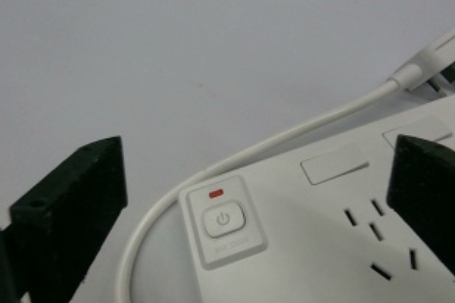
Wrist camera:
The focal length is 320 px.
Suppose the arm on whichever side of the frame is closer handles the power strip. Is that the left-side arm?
no
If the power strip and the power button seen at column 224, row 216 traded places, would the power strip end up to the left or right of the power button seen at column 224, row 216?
left
